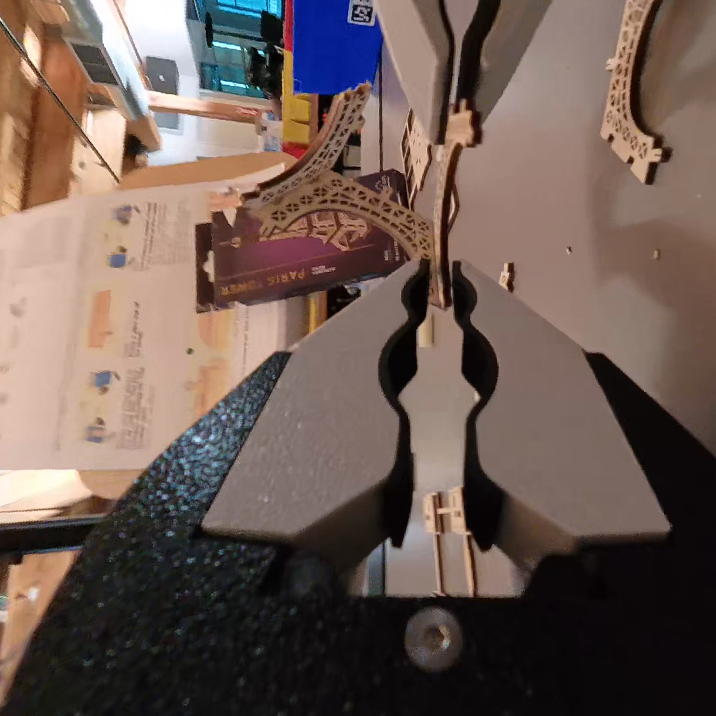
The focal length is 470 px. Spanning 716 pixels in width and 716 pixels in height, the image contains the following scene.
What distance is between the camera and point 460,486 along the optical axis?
263 millimetres

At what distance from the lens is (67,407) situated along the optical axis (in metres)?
0.534

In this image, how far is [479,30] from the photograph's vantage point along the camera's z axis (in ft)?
0.351

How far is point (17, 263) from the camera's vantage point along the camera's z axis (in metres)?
0.601

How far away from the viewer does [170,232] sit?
517mm

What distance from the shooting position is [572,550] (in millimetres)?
62

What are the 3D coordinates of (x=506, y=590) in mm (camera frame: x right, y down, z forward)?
(70, 105, 218)

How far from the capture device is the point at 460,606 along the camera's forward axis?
54 mm

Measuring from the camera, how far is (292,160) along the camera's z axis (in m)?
0.482

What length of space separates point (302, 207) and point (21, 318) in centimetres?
54.7

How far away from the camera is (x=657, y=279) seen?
0.116m

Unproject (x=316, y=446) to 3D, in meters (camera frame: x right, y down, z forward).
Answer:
(-0.006, 0.014, 0.080)

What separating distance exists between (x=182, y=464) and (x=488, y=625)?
0.168 ft

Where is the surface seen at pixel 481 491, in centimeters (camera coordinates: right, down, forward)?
(1.9, 2.0, 7.2)
